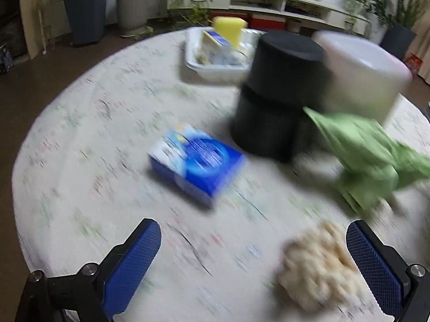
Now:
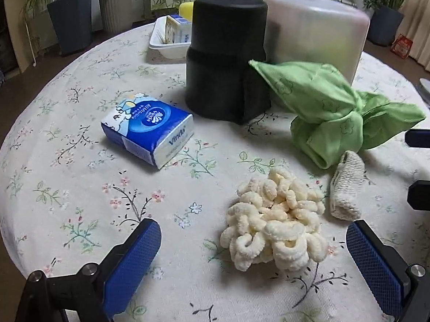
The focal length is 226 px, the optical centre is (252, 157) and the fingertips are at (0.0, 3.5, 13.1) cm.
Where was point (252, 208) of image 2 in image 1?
[317, 260]
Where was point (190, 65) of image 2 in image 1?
[243, 103]
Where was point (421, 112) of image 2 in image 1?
out of view
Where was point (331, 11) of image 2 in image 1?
[379, 67]
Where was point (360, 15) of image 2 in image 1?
[403, 70]
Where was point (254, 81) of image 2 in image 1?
[305, 127]
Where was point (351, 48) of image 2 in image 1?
[391, 100]
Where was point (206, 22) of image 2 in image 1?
[266, 66]
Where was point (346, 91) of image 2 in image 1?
[388, 149]
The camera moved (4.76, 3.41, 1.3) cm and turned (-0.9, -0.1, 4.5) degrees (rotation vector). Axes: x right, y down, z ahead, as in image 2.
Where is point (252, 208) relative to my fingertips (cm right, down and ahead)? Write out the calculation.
Same point in image 1: (317, 260)
Lens distortion: too large to triangulate
Estimated depth ≈ 12.1 cm
Right of the camera = (x - centre x) · depth / focal length = (252 - 252) · 12.1 / 226 = 0.0 cm
Down from the camera = (y - centre y) · depth / focal length = (208 - 157) · 12.1 / 226 = 2.7 cm
From the fingertips = (right, down, depth) - fingertips = (0.0, 2.7, 12.1) - (0.0, 3.5, 13.1) = (0.0, -0.8, -1.0) cm
Would the fingertips close on that exact spot? yes
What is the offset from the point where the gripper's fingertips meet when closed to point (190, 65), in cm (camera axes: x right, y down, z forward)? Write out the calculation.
Same point in image 1: (243, 103)
Lens distortion: too large to triangulate
Estimated depth ≈ 19.5 cm
Right of the camera ≈ -5.8 cm
Down from the camera ≈ -8.7 cm
From the fingertips = (right, down, depth) - fingertips = (-5.8, -8.7, 19.5) - (0.0, 3.5, 13.1) = (-5.8, -12.2, 6.4) cm
Would the fingertips close on that exact spot? no
